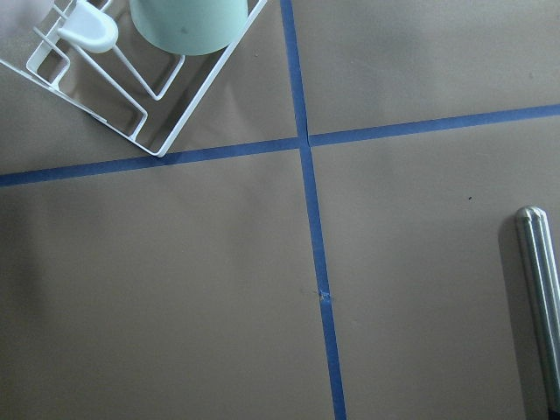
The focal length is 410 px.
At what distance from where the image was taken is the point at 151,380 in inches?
13.58

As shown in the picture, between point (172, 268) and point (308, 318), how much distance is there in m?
0.123

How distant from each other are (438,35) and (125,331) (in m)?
0.371

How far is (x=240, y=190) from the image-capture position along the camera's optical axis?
34.8cm

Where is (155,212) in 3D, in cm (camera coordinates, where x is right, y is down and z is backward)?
(-10.6, 0.0, -34.6)

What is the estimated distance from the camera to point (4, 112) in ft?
1.125

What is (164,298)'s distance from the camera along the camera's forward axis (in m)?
0.346

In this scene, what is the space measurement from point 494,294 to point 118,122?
0.356 m

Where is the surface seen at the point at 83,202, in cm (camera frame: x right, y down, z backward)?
(-16.6, -0.8, -34.4)

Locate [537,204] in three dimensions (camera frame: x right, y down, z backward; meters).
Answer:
(0.225, -0.007, -0.355)

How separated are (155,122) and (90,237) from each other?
111mm

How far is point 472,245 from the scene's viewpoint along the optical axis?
354 millimetres

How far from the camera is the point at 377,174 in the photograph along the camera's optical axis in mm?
352

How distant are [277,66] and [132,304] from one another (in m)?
0.238

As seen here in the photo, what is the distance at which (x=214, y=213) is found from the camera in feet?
1.140

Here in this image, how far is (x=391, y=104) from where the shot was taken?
0.352 metres

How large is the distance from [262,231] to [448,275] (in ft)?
0.542

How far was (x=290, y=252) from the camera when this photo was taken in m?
0.349
